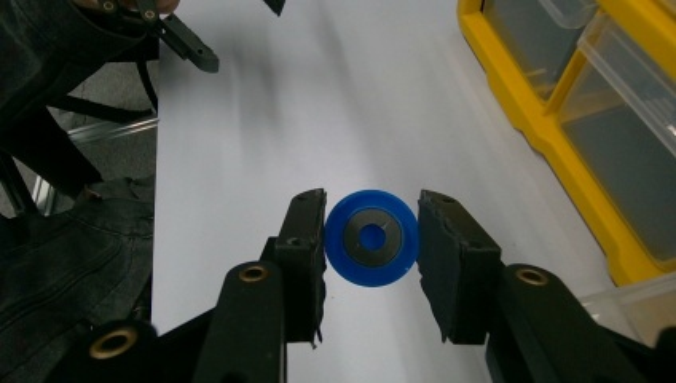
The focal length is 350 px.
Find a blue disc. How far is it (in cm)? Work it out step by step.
Location: (372, 224)
Edges: (371, 190), (371, 286)
Size in pixels = 286 - 190 = 96 px
True size ≈ 2.4 cm
Depth = focal length * true size / size in pixels = 350 * 2.4 / 96 = 8.8 cm
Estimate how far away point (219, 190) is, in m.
0.285
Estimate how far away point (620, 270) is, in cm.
19.3
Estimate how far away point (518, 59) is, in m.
0.257
